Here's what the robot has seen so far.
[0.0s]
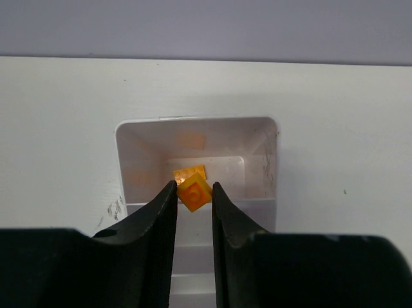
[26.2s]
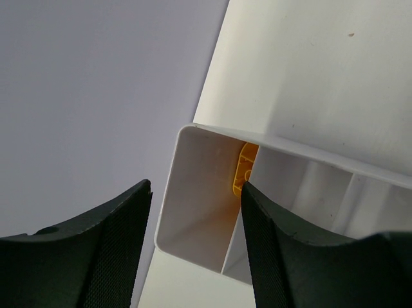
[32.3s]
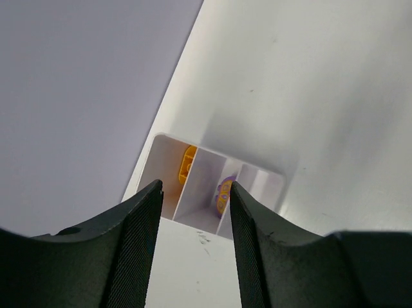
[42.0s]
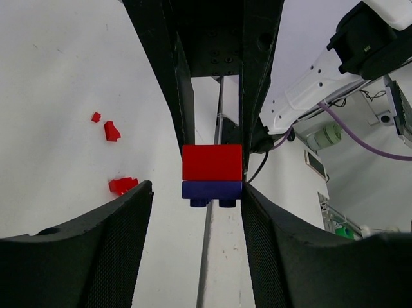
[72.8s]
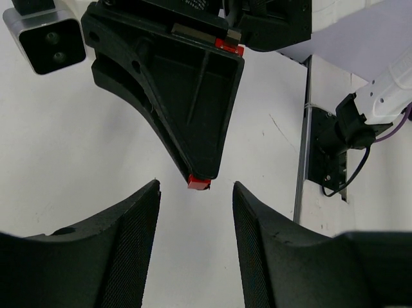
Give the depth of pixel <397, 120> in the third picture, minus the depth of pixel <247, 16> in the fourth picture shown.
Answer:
19.0 cm
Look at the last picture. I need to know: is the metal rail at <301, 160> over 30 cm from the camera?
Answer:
yes
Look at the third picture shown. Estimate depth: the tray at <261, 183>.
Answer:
about 37.0 cm
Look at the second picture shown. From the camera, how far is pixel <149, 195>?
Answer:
about 14.7 cm
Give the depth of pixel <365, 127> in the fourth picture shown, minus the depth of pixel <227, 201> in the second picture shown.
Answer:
80.2 cm
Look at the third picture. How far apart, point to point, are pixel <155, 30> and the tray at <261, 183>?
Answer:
about 27.5 cm
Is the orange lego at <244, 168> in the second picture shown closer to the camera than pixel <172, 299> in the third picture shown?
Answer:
yes
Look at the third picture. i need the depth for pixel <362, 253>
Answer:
about 3.2 cm
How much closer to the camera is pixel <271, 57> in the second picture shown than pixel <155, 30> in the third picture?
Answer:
10.6 cm
